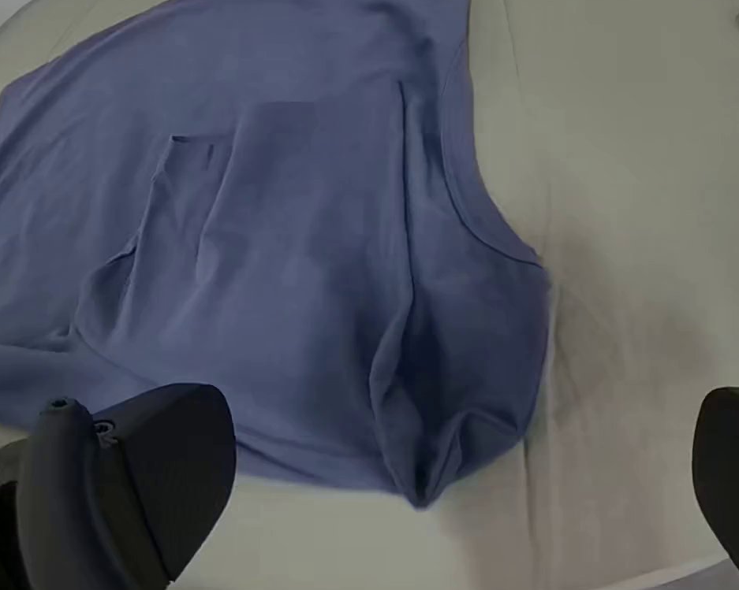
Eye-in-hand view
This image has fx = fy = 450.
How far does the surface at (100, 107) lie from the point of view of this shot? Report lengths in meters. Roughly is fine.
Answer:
Estimated at 0.35 m.
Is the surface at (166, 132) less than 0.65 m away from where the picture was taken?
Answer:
Yes.
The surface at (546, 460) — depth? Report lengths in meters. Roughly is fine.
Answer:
Maybe 0.16 m.
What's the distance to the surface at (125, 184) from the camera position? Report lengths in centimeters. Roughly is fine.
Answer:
Roughly 29 cm.
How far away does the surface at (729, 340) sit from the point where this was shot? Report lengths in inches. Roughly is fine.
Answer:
I'd estimate 6 in.
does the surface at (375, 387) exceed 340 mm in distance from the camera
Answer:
No.
